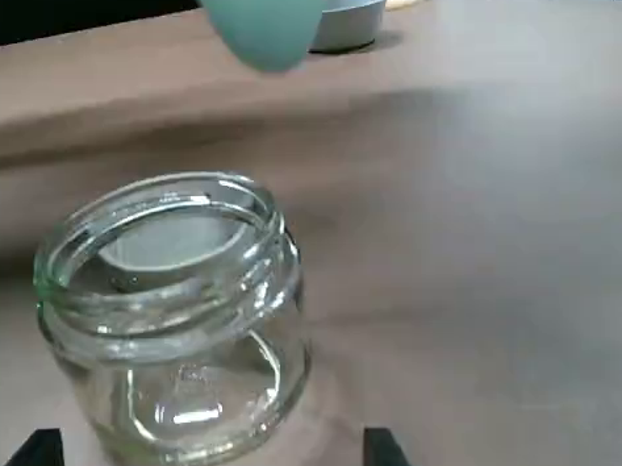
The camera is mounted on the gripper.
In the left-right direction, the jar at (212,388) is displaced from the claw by 2 mm to the left.
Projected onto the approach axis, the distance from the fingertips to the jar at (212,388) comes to 11 mm.
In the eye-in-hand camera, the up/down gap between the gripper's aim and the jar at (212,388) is 10 mm up.
